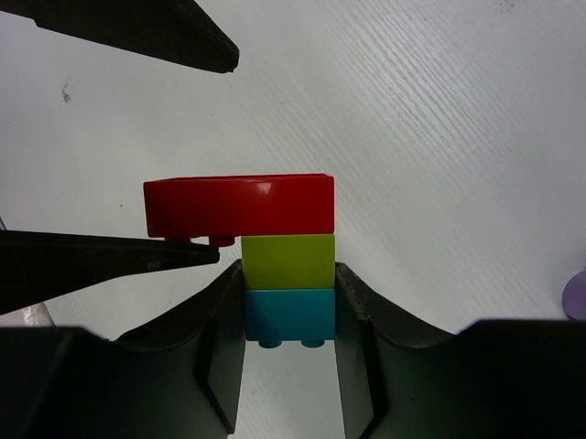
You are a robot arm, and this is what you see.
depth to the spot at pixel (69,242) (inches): 3.2
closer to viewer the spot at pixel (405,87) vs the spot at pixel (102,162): spot at pixel (405,87)
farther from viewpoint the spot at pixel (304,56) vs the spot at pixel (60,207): spot at pixel (60,207)
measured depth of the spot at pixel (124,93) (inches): 12.1
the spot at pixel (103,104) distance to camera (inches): 12.4
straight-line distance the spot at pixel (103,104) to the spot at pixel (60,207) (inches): 4.0
